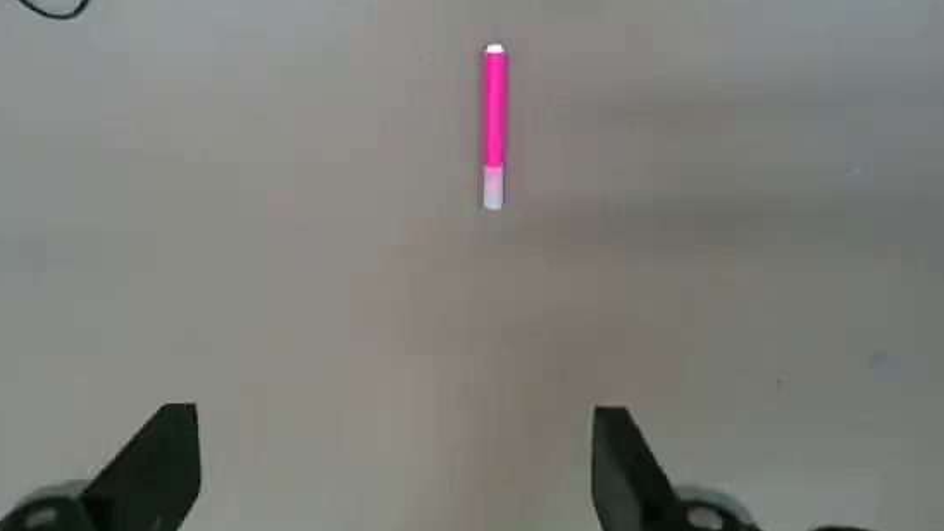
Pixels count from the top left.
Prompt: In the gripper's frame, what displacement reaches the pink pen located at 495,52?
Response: 49 millimeters to the right, 118 millimeters up, 391 millimeters forward

